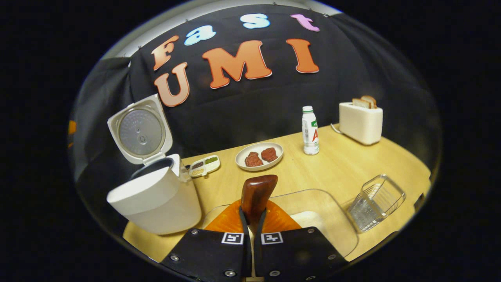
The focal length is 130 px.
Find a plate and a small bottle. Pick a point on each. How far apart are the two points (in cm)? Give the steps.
Plate: pixel (256, 148), depth: about 59.6 cm
Small bottle: pixel (310, 126), depth: about 39.3 cm
Offset across the image: about 20.0 cm
Depth offset = 59.6 - 39.3 = 20.3 cm
Total distance = sqrt(offset across the image^2 + depth offset^2) = sqrt(20.0^2 + 20.3^2) = 28.5 cm
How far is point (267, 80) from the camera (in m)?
0.62
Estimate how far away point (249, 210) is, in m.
0.10
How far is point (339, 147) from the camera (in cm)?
42.5
